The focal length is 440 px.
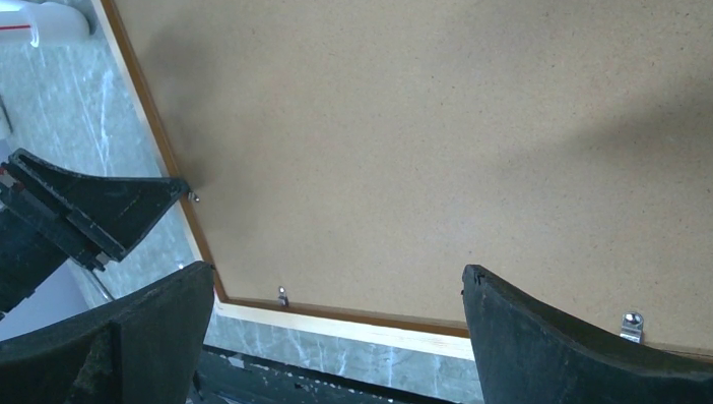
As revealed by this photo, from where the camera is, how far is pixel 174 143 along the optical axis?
396 mm

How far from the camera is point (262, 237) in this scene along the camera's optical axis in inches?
14.27

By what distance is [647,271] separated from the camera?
190 mm

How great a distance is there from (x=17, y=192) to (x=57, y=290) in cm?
59.9

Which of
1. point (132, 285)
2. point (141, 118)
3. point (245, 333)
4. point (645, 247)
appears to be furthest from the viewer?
point (132, 285)

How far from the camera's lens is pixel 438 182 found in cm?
23.9

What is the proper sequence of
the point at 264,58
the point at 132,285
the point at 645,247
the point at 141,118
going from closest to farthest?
the point at 645,247 → the point at 264,58 → the point at 141,118 → the point at 132,285

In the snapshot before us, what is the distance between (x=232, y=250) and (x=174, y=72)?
158 mm

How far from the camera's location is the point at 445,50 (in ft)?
0.694

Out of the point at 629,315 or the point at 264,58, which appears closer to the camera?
the point at 629,315

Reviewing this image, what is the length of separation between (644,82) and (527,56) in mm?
46

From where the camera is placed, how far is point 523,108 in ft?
0.651

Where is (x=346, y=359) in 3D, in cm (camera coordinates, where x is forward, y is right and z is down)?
(35.0, -0.8, 12.6)

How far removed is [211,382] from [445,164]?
457 mm

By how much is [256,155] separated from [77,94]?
0.986 feet

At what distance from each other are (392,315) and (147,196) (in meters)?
0.215

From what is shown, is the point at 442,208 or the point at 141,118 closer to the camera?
the point at 442,208

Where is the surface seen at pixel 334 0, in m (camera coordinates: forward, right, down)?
(0.240, -0.012, -0.108)

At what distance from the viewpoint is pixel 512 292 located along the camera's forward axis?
11.0 cm

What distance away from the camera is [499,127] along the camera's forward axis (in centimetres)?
20.8

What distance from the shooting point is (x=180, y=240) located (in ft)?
1.504

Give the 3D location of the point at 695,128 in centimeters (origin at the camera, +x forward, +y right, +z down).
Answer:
(16.3, 12.6, -2.7)

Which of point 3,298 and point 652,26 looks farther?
point 3,298
